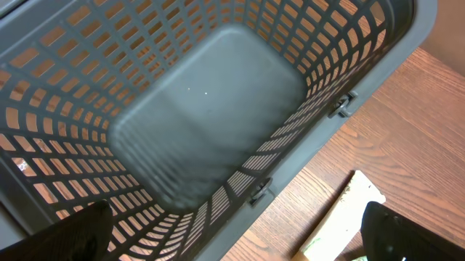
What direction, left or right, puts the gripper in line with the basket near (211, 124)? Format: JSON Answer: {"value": "left"}
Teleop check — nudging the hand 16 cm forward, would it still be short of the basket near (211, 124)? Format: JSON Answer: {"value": true}
